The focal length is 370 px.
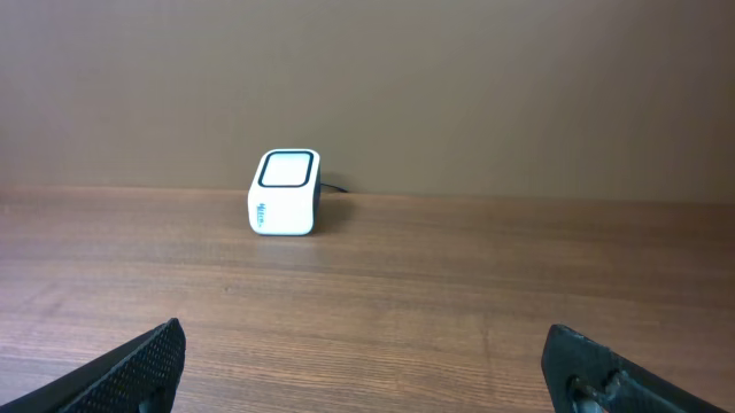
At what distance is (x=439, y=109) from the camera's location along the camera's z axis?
569 mm

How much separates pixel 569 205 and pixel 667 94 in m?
0.201

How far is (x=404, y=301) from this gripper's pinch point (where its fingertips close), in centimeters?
30.4

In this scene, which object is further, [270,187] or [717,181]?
[717,181]

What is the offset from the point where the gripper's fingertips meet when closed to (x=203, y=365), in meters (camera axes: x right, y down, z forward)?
(-0.137, 0.103, 0.223)

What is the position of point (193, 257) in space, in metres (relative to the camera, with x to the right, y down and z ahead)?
(-0.217, 0.067, 0.472)

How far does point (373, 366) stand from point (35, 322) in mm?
342

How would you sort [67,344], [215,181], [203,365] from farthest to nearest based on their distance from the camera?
[215,181], [67,344], [203,365]

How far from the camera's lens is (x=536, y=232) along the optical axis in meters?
0.512

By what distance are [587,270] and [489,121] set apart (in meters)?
0.255

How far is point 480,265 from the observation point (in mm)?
444

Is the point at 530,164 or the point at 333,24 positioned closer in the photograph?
the point at 333,24

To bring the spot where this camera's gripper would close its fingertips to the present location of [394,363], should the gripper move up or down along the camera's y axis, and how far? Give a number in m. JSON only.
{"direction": "down", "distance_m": 0.100}

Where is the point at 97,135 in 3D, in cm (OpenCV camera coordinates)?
(-47.5, -12.3, 65.6)

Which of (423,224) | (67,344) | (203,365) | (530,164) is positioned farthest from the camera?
(530,164)

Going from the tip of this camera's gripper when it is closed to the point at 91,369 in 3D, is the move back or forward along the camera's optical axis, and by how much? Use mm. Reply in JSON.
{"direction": "back", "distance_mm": 28}

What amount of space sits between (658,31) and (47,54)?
91.6cm

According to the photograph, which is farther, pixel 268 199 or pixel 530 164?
pixel 530 164

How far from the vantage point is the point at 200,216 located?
57.6 centimetres

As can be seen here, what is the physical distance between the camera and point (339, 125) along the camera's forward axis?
599 mm

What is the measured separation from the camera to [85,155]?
0.677 meters

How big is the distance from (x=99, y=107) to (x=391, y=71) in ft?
1.644

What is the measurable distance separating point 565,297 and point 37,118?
0.873 metres

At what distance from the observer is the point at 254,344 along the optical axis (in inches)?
13.32

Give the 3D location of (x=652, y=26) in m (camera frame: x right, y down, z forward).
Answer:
(0.383, -0.237, 0.489)

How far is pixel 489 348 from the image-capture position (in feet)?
1.084

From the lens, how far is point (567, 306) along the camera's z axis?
0.377 m
